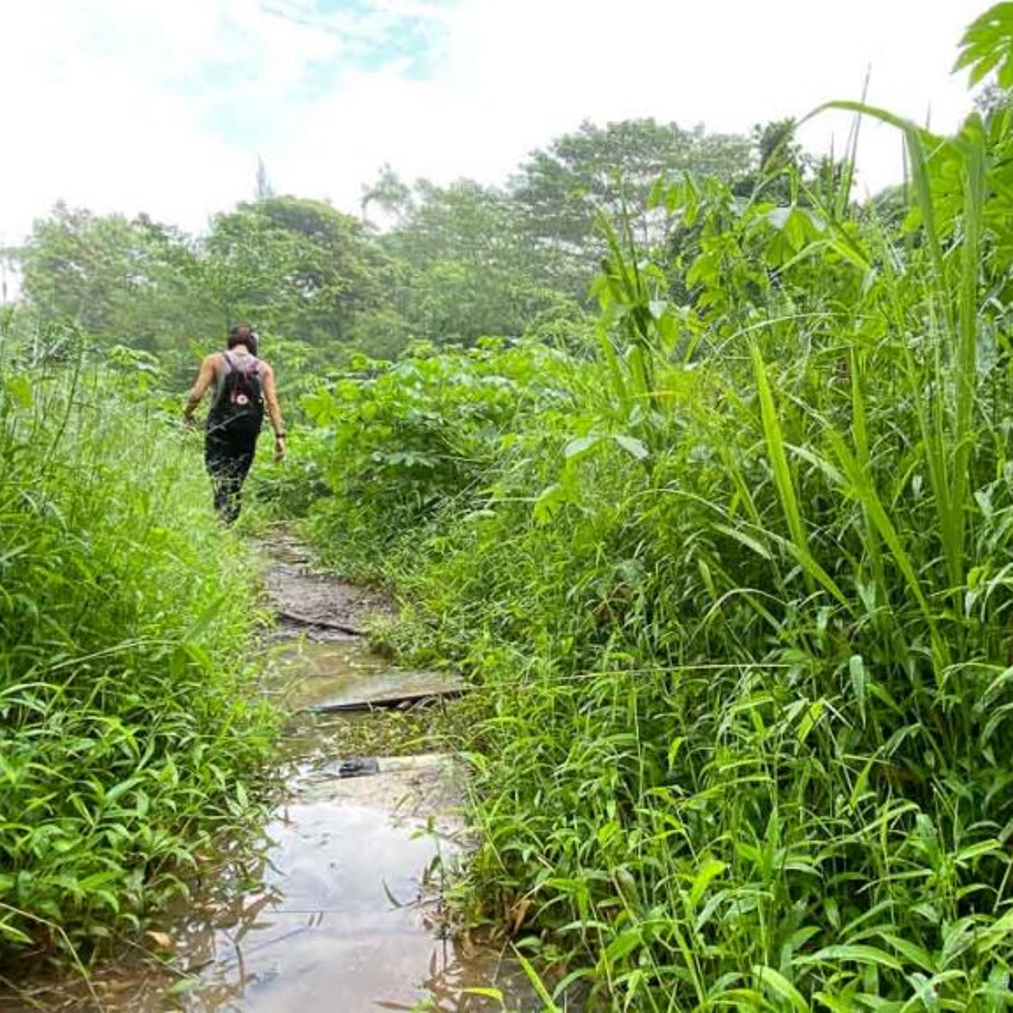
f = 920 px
> Guess how far the wooden plank at 384,692 is from the lens. Roughly is fine. Tell me briefly.
Roughly 14 feet.
